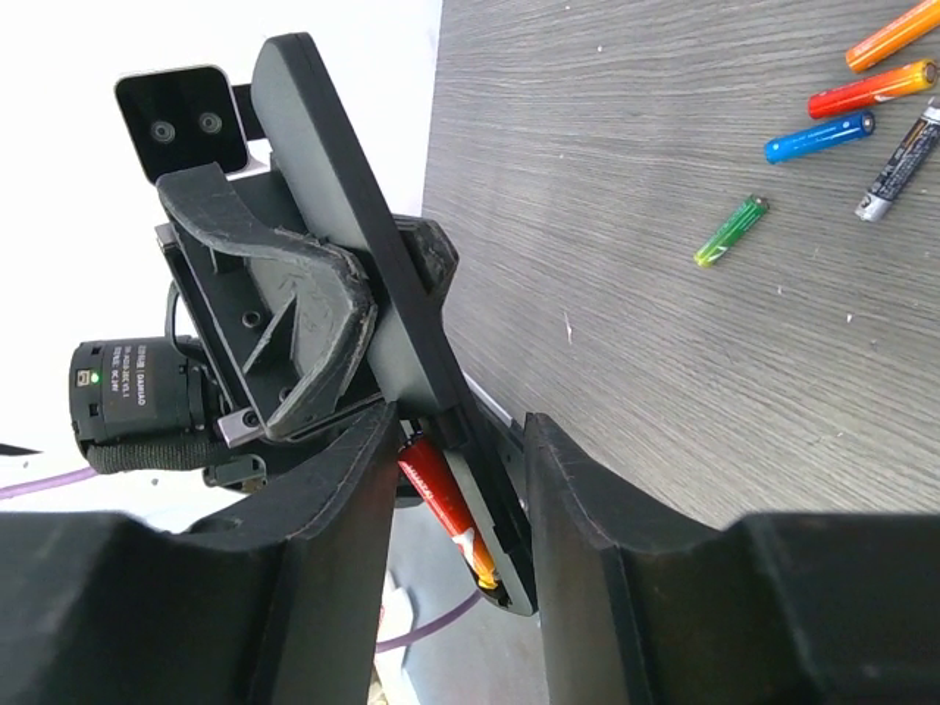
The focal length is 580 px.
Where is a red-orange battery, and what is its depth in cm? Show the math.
Position in the image: (426, 466)
Edges: (409, 442), (495, 569)
Size in the image = √((495 − 409)² + (569 − 442)²) = 153 px
Physical size ≈ 4.1 cm
Depth = focal length × physical size / size in the image = 580 × 4.1 / 153 = 15.5 cm
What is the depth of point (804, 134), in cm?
24.0
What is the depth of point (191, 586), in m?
0.047
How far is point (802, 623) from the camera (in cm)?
3.4
